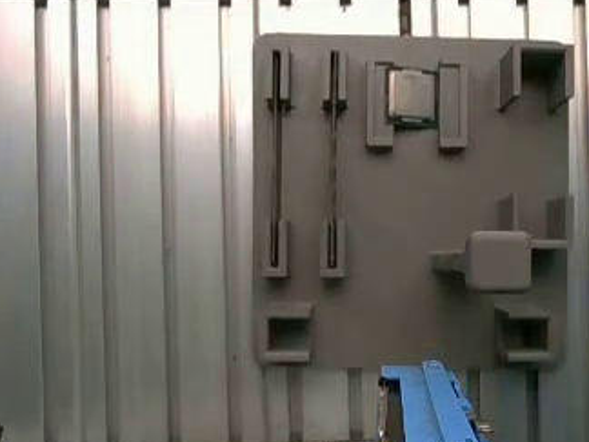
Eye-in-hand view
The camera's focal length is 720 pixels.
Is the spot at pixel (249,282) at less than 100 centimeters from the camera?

Yep.

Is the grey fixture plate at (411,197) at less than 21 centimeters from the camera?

Nope.

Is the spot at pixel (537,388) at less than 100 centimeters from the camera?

Yep.

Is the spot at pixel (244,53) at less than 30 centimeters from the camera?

Nope.

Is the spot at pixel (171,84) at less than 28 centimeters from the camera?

Nope.

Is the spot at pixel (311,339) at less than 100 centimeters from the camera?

Yep.

